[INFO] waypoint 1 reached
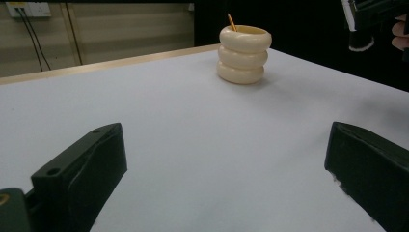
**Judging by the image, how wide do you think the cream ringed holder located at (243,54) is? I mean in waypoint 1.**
9.6 cm.

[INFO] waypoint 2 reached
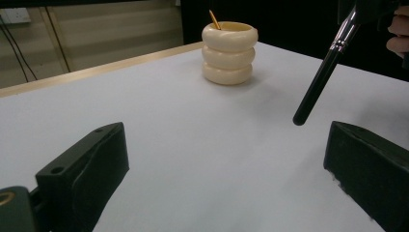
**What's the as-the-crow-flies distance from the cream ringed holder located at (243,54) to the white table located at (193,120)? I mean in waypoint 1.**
17.3 cm.

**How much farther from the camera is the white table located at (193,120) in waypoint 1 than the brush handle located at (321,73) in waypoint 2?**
12.6 cm.

